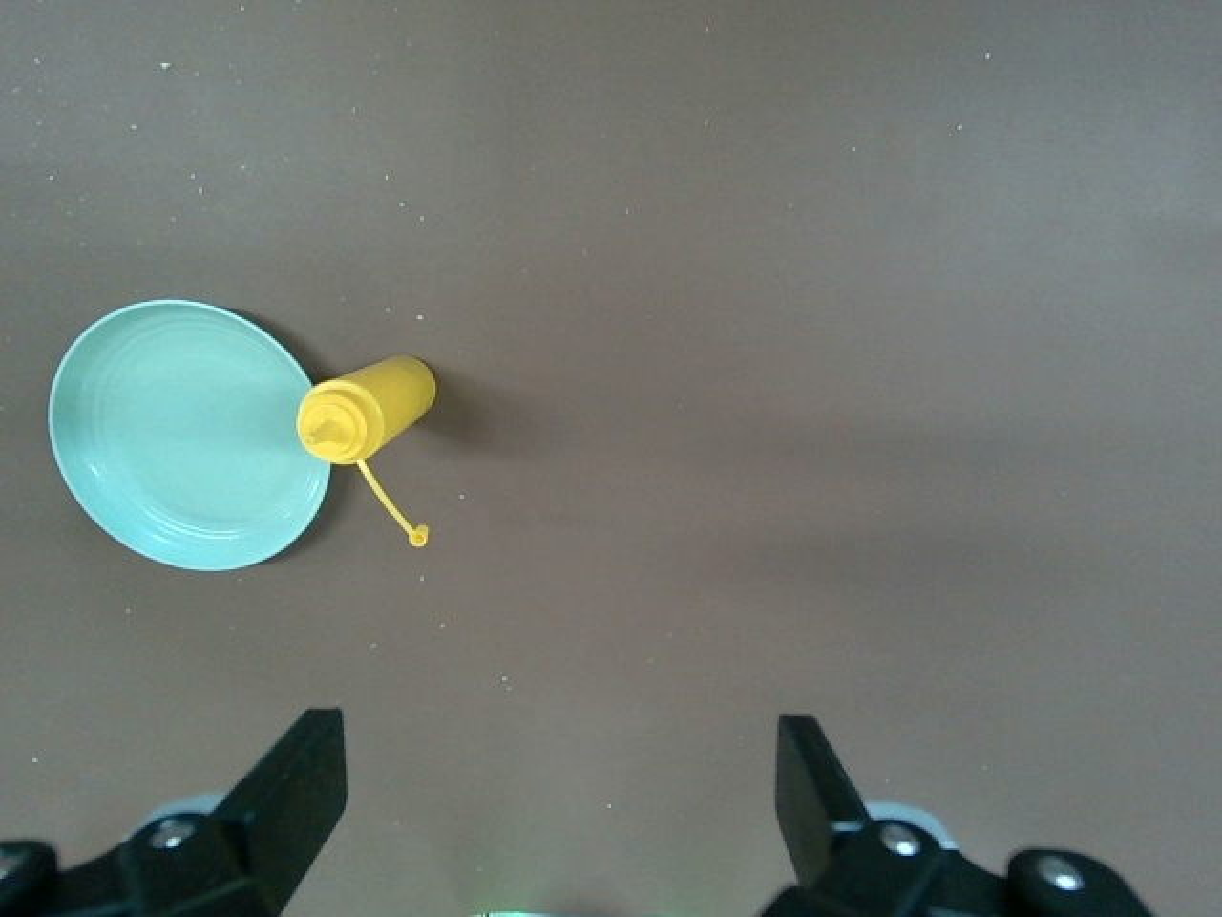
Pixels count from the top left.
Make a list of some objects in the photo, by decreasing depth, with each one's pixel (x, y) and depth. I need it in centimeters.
- light blue plate: [172, 423]; 53.8 cm
- yellow squeeze bottle: [346, 419]; 39.2 cm

